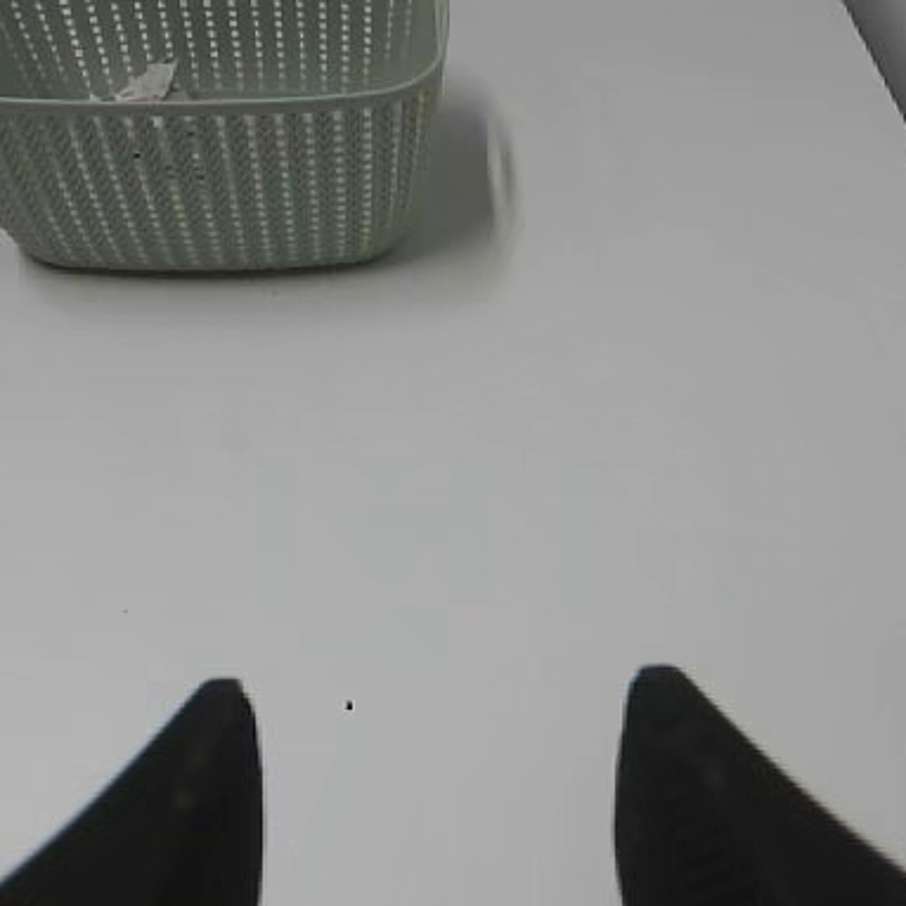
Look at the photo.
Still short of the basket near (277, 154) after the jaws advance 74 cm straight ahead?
nope
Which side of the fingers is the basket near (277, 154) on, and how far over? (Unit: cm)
left 5.6
